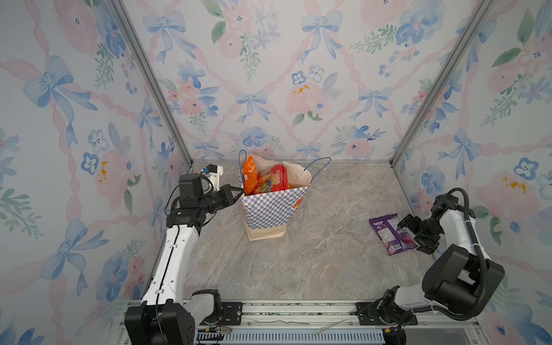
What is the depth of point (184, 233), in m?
0.504
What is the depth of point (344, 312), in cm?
76.9
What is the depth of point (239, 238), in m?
0.937
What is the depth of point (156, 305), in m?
0.391
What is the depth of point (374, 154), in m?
1.241
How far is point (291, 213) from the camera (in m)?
0.873
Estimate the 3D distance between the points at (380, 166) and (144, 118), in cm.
118.6
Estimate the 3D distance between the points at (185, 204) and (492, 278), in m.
0.703
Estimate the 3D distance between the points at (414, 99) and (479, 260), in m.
0.809
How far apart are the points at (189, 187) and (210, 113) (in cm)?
58.5
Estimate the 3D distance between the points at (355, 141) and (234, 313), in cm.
98.0
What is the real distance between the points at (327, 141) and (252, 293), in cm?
82.4
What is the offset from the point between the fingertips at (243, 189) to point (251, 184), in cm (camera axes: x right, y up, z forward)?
2.5, 2.0, 5.0
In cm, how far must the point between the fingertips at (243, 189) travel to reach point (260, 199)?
6.8
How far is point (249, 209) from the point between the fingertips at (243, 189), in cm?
7.3
